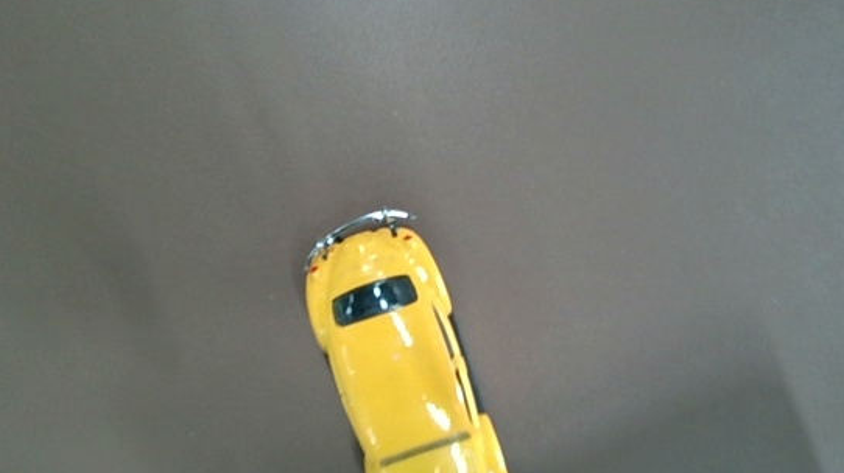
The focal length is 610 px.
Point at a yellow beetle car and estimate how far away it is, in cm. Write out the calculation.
Position in the image: (376, 291)
Edge pixels: (340, 393), (462, 351)
Apparent size = √((462 − 340)² + (393 − 351)²) = 129 px
Physical size ≈ 4.1 cm
Distance from the camera = focal length × physical size ÷ apparent size = 610 × 4.1 ÷ 129 = 19.4 cm
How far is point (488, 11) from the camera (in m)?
0.205
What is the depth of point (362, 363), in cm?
18.8
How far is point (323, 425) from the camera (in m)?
0.218
